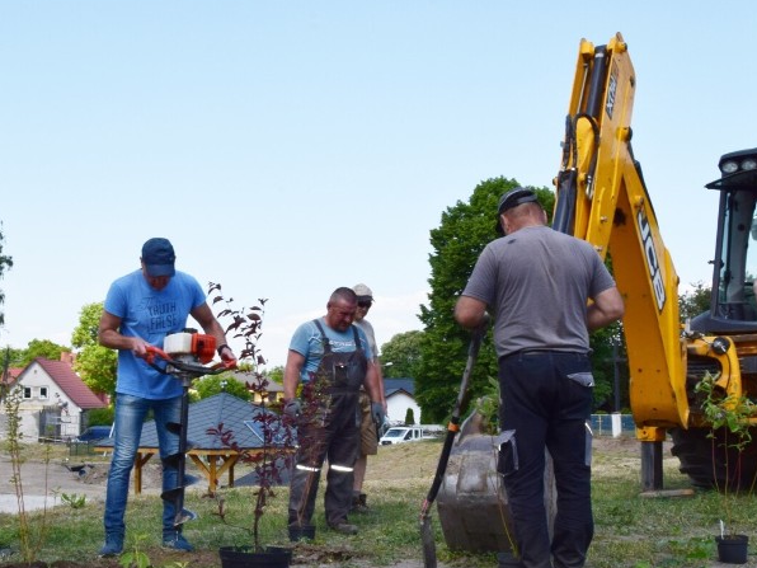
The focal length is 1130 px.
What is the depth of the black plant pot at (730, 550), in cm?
636.7
